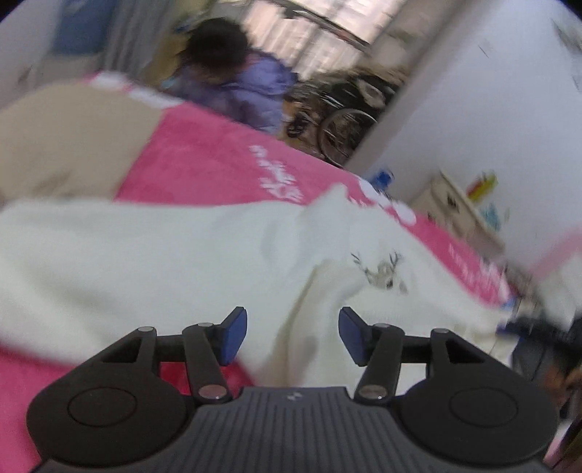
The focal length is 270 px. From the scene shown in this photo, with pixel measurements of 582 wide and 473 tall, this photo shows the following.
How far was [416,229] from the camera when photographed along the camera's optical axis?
625mm

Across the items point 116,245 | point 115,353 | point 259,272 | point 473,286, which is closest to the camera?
point 115,353

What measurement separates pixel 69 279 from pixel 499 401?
0.23 meters

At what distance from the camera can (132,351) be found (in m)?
0.08

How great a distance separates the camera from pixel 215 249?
260 millimetres

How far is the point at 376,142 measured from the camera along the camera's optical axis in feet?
5.39

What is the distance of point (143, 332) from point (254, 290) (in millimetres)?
163

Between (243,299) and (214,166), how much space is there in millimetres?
211

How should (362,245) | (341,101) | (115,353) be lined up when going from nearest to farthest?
1. (115,353)
2. (362,245)
3. (341,101)

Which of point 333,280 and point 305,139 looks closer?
point 333,280

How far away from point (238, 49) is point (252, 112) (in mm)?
244

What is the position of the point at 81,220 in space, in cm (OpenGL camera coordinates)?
(-18.0, 2.4, -17.6)

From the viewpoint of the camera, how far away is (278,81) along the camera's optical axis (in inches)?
32.23

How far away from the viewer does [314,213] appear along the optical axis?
1.300 feet

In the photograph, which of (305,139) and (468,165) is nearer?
(468,165)

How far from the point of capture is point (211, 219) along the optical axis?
11.17 inches

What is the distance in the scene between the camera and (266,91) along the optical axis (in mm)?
807

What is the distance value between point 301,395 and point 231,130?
0.48m

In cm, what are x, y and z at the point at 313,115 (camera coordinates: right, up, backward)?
(14.4, 102.9, -191.6)

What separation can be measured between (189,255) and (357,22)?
3240mm

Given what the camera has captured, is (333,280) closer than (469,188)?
Yes

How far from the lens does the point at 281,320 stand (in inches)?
9.59

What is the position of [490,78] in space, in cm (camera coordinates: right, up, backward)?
(124.1, 107.9, -110.8)
